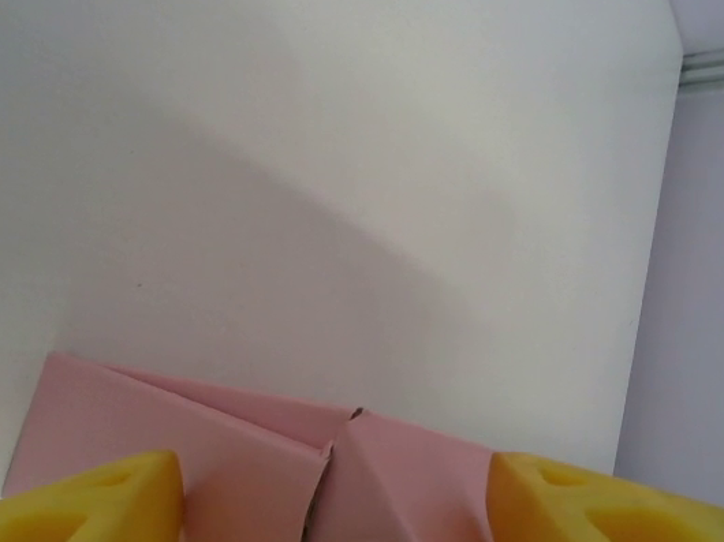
The actual distance between the spot at x=526, y=81 and the spot at x=118, y=271 is close to 11.3 in.
The distance between the lens and the spot at x=141, y=221 is 6.1 in.
The depth of the spot at x=410, y=37 is 9.8 in.
The camera's distance to the spot at x=526, y=81 comes out to 13.6 in.
